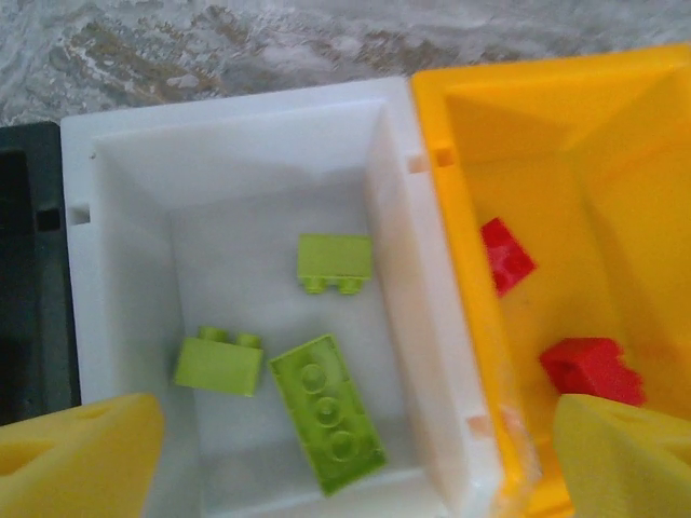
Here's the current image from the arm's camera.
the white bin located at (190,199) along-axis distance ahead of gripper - 126 millimetres
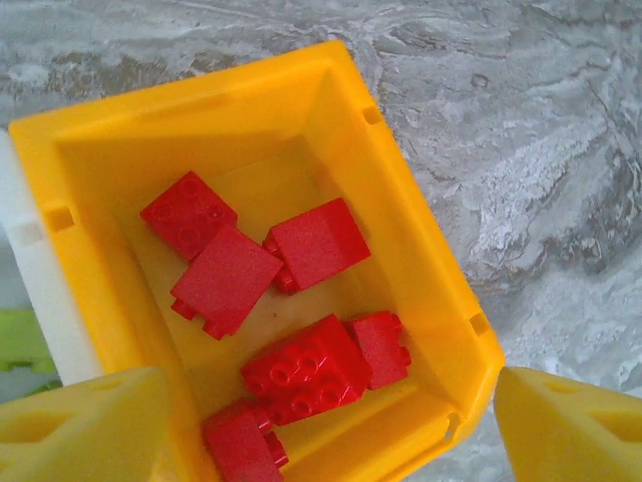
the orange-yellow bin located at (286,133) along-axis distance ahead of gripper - 128 millimetres
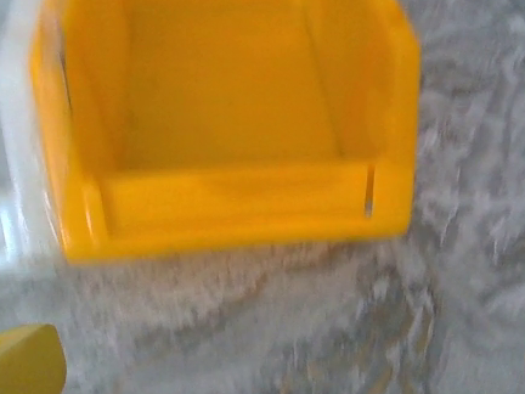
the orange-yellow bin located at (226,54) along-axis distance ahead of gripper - 191 millimetres
